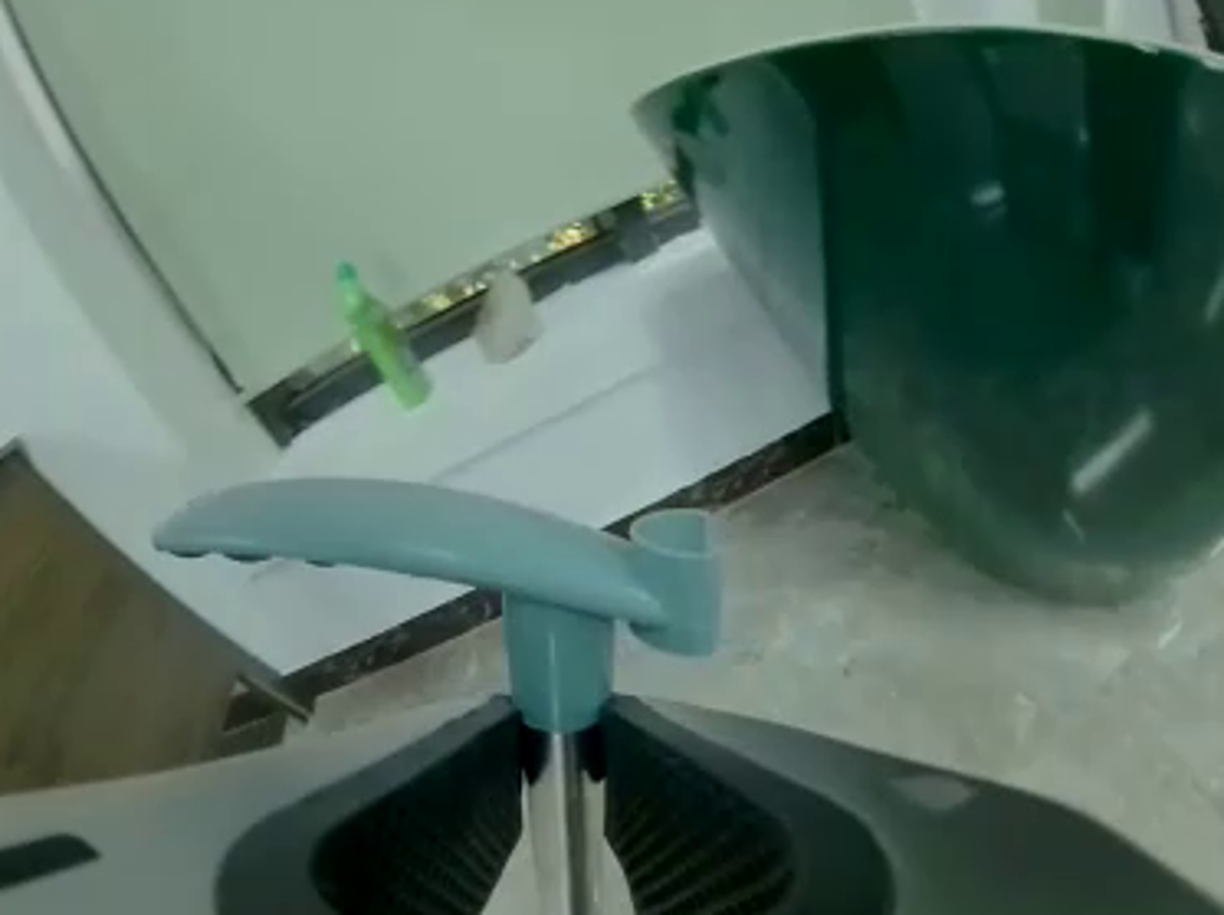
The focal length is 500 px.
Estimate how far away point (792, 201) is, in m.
0.28
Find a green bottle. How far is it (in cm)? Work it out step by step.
Location: (375, 332)
Edges: (335, 274), (421, 402)
Apparent span = √((421 - 335)² + (402 - 274)²) = 154 px
Physical span ≈ 23.5 cm
Distance = focal length × physical span / apparent span = 500 × 23.5 / 154 = 76.3 cm
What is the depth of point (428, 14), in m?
0.58
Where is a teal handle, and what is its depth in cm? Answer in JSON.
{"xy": [549, 641], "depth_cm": 10.0}
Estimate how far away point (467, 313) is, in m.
0.92
